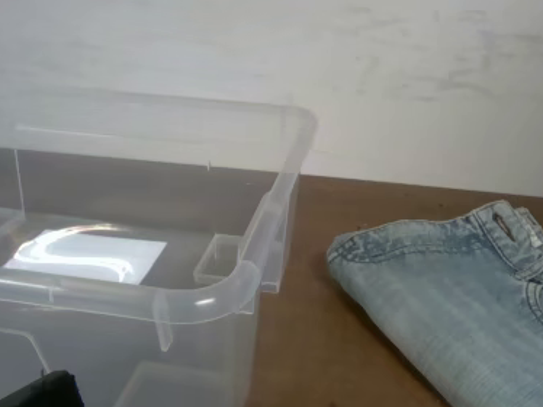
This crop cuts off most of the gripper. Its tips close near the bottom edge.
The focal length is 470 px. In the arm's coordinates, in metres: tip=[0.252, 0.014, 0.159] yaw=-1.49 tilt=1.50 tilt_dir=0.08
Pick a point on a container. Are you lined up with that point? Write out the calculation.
Container: at (68, 227)
Going straight down, the gripper lands: below the picture
Error right in the picture ≈ -0.233 m
Error up in the picture ≈ 0.345 m
Picture right, in the arm's axes = (cos(yaw), sin(yaw)) = (cos(-1.49), sin(-1.49)) = (0.081, -0.997)
Picture up, in the arm's axes = (-sin(yaw), cos(yaw)) = (0.997, 0.081)
Move = error right × picture right + error up × picture up = -0.233 × (0.081, -0.997) + 0.345 × (0.997, 0.081) = (0.325, 0.260) m
Goal = tip + move = (0.252, 0.014) + (0.325, 0.260) = (0.577, 0.274) m
Distance to move = √(0.325² + 0.260²) = 0.416 m
Lined up (within 0.02 m)? 0.416 ≥ 0.02, so no
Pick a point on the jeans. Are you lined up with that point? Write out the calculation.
Jeans: at (491, 303)
Going straight down, the gripper lands: below the picture
Error right in the picture ≈ 0.146 m
Error up in the picture ≈ 0.218 m
Picture right, in the arm's axes = (cos(yaw), sin(yaw)) = (cos(-1.49), sin(-1.49)) = (0.081, -0.997)
Picture up, in the arm's axes = (-sin(yaw), cos(yaw)) = (0.997, 0.081)
Move = error right × picture right + error up × picture up = 0.146 × (0.081, -0.997) + 0.218 × (0.997, 0.081) = (0.229, -0.128) m
Goal = tip + move = (0.252, 0.014) + (0.229, -0.128) = (0.481, -0.114) m
Distance to move = √(0.229² + (-0.128)²) = 0.262 m
Lined up (within 0.02 m)? 0.262 ≥ 0.02, so no
